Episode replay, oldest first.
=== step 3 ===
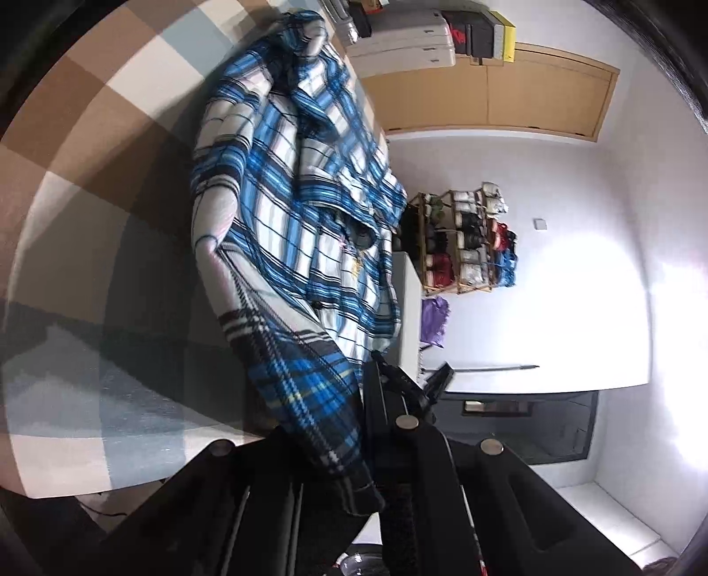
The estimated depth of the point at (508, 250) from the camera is 4.9 feet.
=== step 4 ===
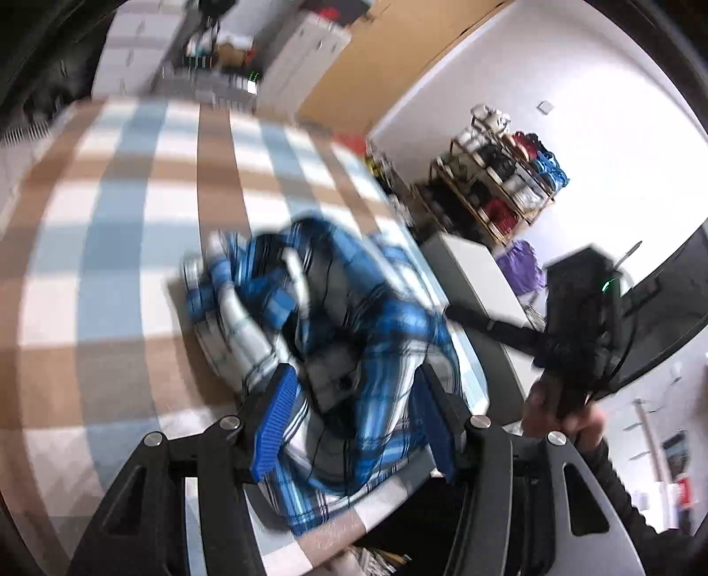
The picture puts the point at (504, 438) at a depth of 0.2 feet.
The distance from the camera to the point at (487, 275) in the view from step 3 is 4.9 feet.
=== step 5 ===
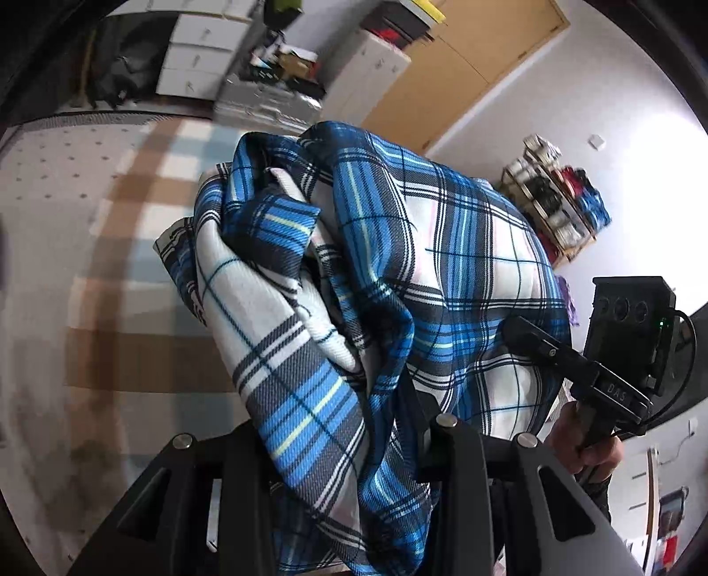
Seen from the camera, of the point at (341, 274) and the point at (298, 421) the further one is the point at (341, 274).
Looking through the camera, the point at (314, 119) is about 3.5 feet away.
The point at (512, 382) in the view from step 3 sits 5.0 feet from the camera.
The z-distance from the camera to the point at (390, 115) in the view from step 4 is 6.8 feet.
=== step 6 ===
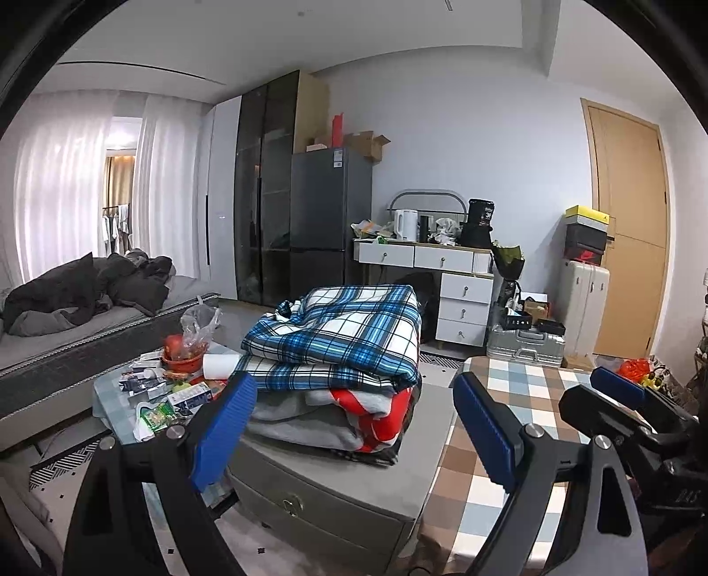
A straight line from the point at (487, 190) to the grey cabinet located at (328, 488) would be 7.0 feet long.
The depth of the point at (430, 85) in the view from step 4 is 5.9 feet.
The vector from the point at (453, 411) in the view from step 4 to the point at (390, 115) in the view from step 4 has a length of 8.8 feet.
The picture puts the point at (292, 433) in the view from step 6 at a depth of 1.1 feet.
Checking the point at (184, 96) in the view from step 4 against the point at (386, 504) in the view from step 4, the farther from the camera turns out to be the point at (184, 96) in the view from step 4.
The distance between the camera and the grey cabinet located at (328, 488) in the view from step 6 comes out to 1.0 feet.
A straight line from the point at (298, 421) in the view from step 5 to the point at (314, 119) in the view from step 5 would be 4.4 feet long.
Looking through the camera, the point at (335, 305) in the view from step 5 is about 0.3 feet away.
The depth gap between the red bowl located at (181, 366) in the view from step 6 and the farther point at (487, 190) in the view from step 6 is 3.5 feet.
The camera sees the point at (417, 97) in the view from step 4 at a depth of 6.2 feet.
